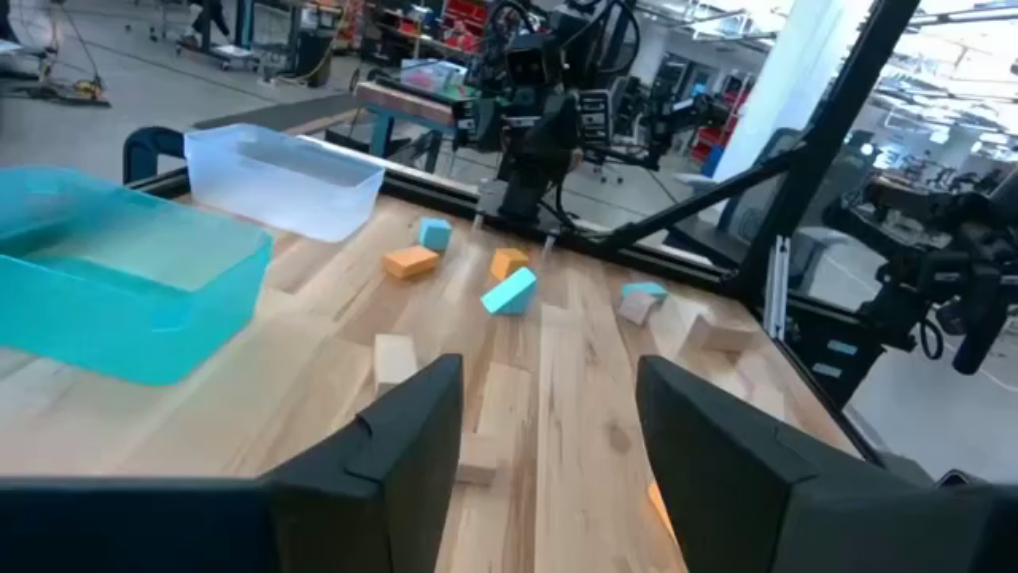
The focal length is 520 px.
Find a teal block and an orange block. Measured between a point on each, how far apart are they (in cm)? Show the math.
Teal block: at (506, 300), depth ~ 51.5 cm
Orange block: at (411, 261), depth ~ 53.0 cm
Gap in the image plane ~ 10.5 cm
Depth gap = 53.0 - 51.5 = 1.5 cm
Straight-line distance = sqrt(gap in the image plane**2 + depth gap**2) = sqrt(10.5**2 + 1.5**2) = 10.6 cm
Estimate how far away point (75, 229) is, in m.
0.398
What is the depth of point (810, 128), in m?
0.674
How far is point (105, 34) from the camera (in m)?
4.980
